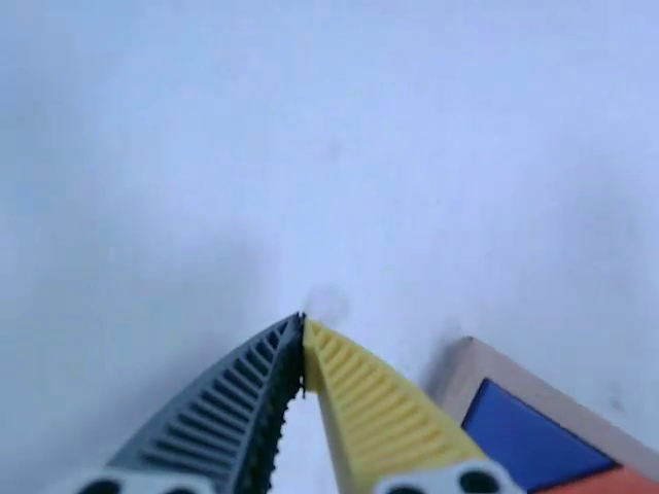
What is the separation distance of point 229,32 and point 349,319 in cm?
12.4

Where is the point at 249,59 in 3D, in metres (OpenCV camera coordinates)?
(-0.032, -0.076, 0.186)

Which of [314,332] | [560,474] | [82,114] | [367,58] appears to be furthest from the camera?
[367,58]

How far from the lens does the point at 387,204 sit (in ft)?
0.570

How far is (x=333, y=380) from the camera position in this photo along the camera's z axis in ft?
0.336

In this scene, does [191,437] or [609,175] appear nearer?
[191,437]

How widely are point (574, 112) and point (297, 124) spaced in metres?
0.116

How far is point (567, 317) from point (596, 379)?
0.023 metres

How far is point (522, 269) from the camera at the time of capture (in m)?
0.173

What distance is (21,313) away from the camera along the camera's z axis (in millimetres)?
149

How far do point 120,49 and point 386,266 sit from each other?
0.432 ft

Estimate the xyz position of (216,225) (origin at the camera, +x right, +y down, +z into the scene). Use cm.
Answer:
(-4.0, -0.8, 16.4)

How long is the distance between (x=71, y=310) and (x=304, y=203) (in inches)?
3.34

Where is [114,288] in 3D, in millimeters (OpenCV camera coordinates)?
(-71, 13, 154)

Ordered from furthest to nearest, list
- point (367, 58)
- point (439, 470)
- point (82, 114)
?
1. point (367, 58)
2. point (82, 114)
3. point (439, 470)

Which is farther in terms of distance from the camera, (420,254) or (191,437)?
(420,254)

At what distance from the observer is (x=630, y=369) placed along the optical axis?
16.6cm

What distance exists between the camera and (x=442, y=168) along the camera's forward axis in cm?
18.1

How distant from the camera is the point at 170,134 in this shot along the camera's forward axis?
172mm

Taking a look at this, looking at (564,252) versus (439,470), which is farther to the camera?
(564,252)

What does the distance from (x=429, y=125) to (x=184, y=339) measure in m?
0.122

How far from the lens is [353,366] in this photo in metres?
0.106

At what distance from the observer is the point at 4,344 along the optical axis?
0.145 metres
